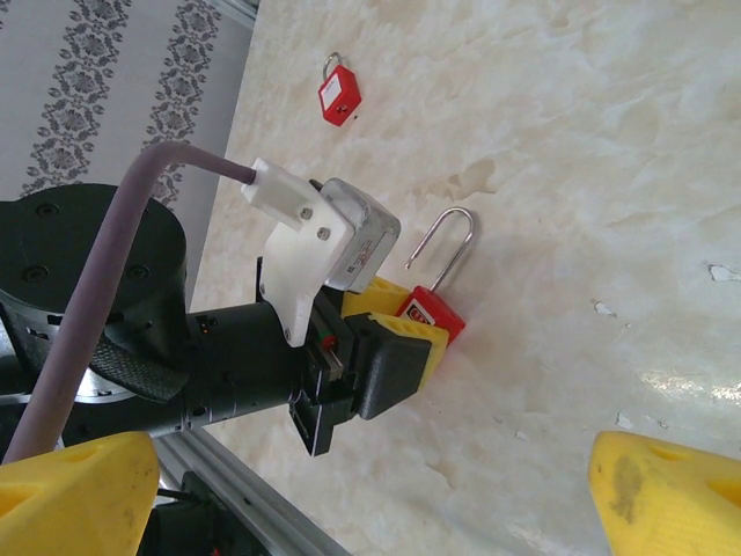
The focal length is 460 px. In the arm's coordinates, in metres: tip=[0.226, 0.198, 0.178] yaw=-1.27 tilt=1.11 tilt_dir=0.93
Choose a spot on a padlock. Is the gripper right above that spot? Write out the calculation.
Padlock: pixel (340, 99)
Going straight down, the gripper lands at: (669, 450)
Offset right in the image ≈ -0.209 m
Offset up in the image ≈ 0.320 m
Image right, in the arm's axes = (cos(yaw), sin(yaw)) = (cos(-1.27), sin(-1.27)) = (0.296, -0.955)
Image up, in the arm's axes = (-sin(yaw), cos(yaw)) = (0.955, 0.296)
Move = offset right * image right + offset up * image up = -0.209 * (0.296, -0.955) + 0.320 * (0.955, 0.296) = (0.244, 0.294) m
New position = tip + move = (0.226, 0.198) + (0.244, 0.294) = (0.470, 0.492) m
Distance to move = sqrt(0.244^2 + 0.294^2) = 0.382 m
Lined up (within 0.02 m)? 0.382 >= 0.02, so no
